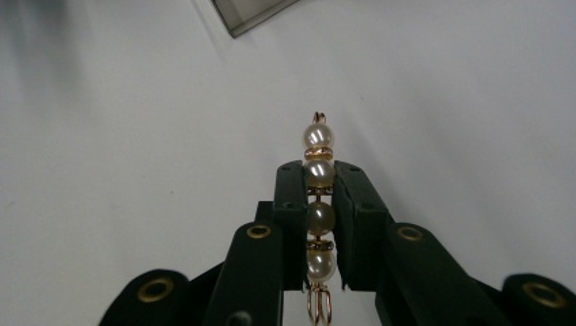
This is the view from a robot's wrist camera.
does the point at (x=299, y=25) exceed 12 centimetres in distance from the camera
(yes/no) Yes
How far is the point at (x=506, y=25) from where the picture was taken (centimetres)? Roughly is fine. About 18 centimetres
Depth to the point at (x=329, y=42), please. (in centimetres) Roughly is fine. About 19 centimetres
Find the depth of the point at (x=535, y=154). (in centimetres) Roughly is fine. About 15 centimetres
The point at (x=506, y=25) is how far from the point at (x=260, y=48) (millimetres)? About 152 millimetres
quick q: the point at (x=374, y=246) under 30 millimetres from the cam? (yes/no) No
